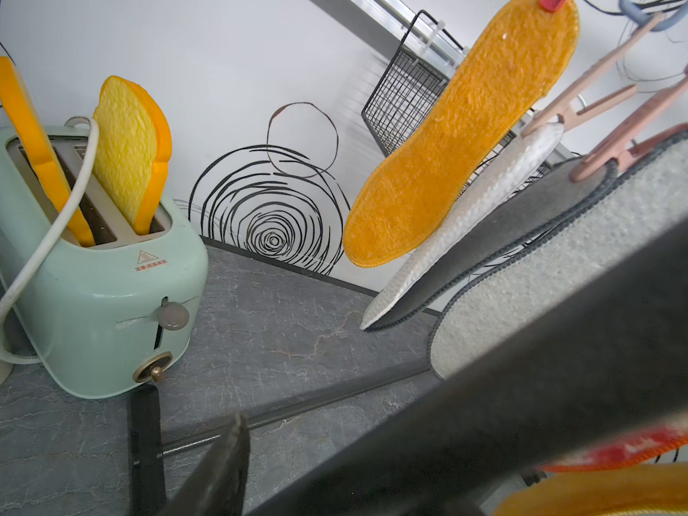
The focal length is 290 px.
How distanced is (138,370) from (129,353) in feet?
0.124

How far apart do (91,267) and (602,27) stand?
0.652 meters

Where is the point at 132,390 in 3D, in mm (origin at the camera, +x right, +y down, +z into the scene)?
(-235, 137, 302)

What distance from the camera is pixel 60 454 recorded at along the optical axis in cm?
24.1

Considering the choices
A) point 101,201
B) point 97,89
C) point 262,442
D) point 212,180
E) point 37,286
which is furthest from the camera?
point 212,180

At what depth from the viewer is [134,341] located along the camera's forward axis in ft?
0.776

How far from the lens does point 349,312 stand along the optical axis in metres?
0.582

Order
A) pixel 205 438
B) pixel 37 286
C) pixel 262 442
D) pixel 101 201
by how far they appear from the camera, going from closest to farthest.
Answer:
1. pixel 37 286
2. pixel 101 201
3. pixel 205 438
4. pixel 262 442

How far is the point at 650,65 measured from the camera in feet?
1.578

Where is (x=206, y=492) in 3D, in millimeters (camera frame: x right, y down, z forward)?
(-30, 47, 59)

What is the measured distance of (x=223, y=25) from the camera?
14.02 inches

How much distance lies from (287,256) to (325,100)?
28.9cm

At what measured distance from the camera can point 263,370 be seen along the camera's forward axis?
0.404 meters

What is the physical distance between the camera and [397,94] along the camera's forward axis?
420mm

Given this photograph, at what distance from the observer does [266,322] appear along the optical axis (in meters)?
0.459

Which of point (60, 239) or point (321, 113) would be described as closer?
point (60, 239)

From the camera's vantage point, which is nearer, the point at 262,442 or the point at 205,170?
the point at 262,442

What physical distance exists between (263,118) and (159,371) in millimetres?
352

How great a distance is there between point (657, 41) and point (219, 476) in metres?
0.695

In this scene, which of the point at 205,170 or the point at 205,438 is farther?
the point at 205,170

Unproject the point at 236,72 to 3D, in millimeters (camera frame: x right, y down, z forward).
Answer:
(-149, -238, 393)

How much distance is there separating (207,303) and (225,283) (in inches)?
1.87

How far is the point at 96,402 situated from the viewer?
10.96 inches
